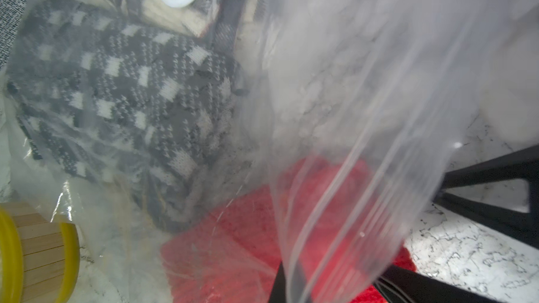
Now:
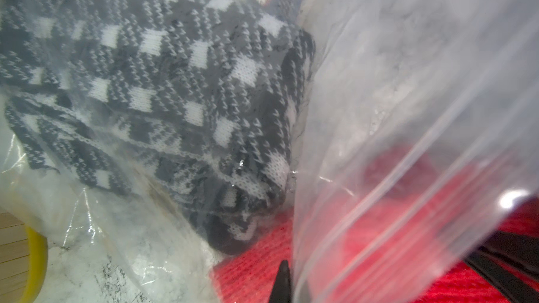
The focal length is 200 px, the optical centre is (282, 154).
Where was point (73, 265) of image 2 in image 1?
[97, 276]
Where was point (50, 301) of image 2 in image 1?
out of view
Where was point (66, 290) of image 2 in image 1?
[92, 300]
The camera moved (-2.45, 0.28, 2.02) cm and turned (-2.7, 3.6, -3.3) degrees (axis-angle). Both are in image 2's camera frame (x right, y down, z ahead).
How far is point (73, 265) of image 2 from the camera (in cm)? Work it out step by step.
In image 1: (97, 276)
Lens distortion: small, but non-square pixels can throw off triangulation
Depth by eye ≈ 24.0 cm
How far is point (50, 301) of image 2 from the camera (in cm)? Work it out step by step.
In image 1: out of view, so can't triangulate
Depth by eye ≈ 24.8 cm
